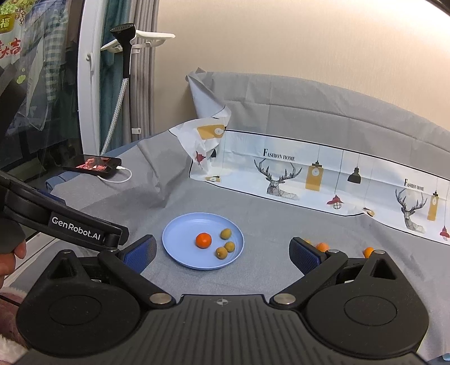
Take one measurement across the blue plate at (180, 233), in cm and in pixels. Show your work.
Real size ~ 19.2 cm
Edges: (162, 241), (243, 241)
Size in pixels = 243 - 162 = 81 px
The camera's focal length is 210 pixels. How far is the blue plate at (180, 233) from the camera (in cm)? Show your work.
Distance = focal length * real size / size in pixels = 210 * 19.2 / 81 = 49.8 cm
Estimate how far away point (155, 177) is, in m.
0.555
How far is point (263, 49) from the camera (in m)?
0.804
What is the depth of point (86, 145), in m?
1.031
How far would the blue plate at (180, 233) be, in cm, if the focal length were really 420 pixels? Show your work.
Distance = focal length * real size / size in pixels = 420 * 19.2 / 81 = 99.6 cm
